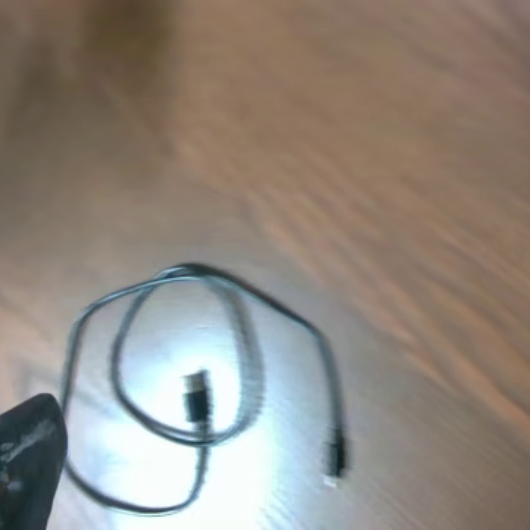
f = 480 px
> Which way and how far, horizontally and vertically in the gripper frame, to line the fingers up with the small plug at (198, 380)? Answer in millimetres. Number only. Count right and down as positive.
(-71, 157)
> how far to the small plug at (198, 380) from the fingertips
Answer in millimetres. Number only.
276
